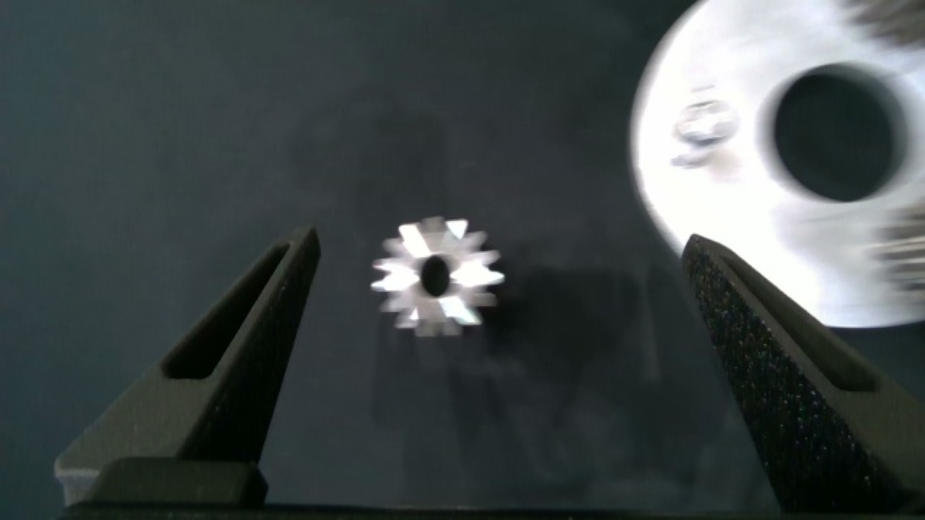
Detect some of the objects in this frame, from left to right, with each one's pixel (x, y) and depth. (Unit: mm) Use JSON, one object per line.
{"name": "small silver metal gear", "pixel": [437, 276], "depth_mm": 168}
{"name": "small silver metal gear", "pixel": [901, 249], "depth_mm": 161}

